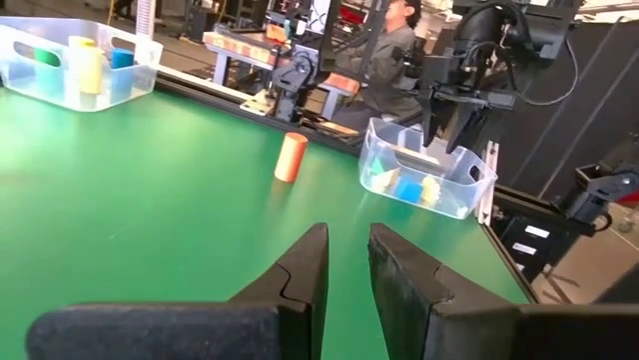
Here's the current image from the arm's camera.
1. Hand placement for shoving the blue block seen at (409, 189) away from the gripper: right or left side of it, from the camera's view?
left
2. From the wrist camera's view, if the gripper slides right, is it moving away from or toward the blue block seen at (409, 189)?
toward
